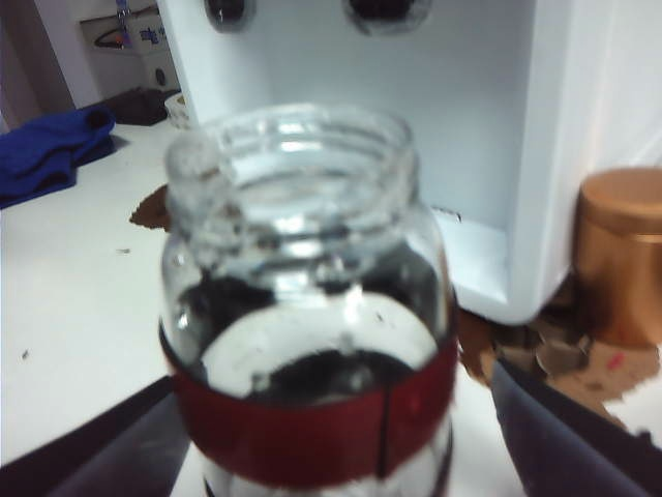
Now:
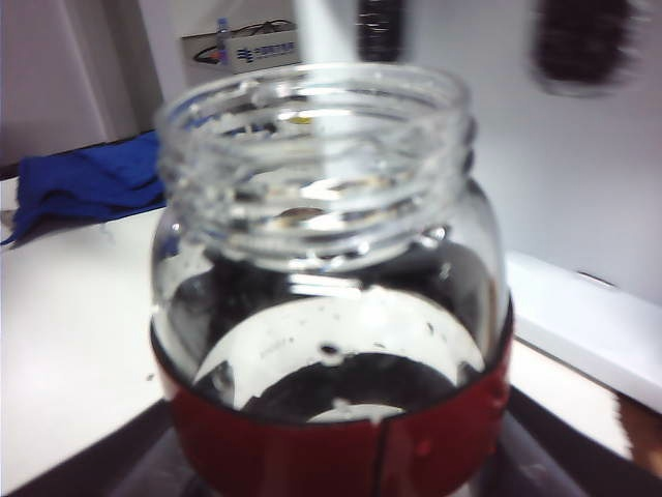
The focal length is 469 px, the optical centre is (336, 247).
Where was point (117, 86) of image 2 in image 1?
[17, 79]
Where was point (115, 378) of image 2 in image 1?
out of view
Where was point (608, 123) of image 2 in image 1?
[435, 64]
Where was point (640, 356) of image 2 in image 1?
[478, 272]
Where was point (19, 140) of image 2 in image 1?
out of view
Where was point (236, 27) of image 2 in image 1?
[135, 8]
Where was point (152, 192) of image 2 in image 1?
[37, 179]
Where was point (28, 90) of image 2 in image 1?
out of view
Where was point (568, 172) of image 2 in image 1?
[412, 115]
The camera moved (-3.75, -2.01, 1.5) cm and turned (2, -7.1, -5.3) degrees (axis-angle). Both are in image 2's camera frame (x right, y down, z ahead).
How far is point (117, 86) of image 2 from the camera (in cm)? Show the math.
In image 1: (17, 79)
Lens distortion: small
With the camera's turn undone = (17, 79) rotated by (-2, 7.1, 5.3) degrees = (113, 84)
Parallax in x = 113 − 117 = -4 px, too small to triangulate
Estimated depth ≈ 325.5 cm
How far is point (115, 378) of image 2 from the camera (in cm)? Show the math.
In image 1: out of view, so can't triangulate
Estimated depth ≈ 25.0 cm
